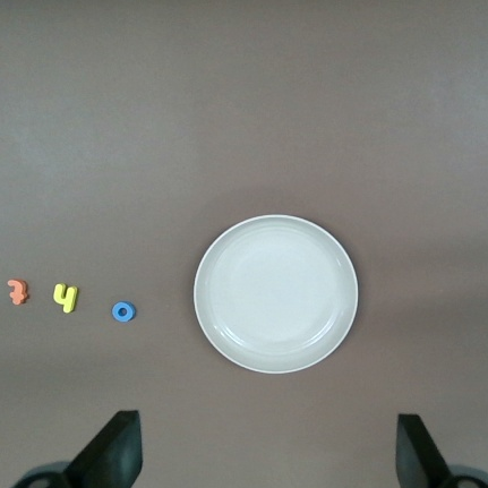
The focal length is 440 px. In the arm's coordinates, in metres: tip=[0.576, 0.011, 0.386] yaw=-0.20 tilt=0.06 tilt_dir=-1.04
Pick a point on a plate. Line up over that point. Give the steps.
Plate: at (274, 288)
Where the gripper would land: (278, 263)
Offset right in the picture: about -0.005 m
Offset up in the picture: about -0.031 m
Picture right, in the arm's axes = (cos(yaw), sin(yaw)) = (cos(-0.20), sin(-0.20)) = (0.980, -0.199)
Picture up, in the arm's axes = (-sin(yaw), cos(yaw)) = (0.199, 0.980)
Move = offset right * picture right + offset up * picture up = -0.005 * (0.980, -0.199) + (-0.031) * (0.199, 0.980) = (-0.011, -0.029) m
Goal = tip + move = (0.576, 0.011) + (-0.011, -0.029) = (0.565, -0.018) m
Distance to move = sqrt((-0.011)^2 + (-0.029)^2) = 0.031 m
Lined up before the move (within 0.02 m)? 0.031 >= 0.02, so no
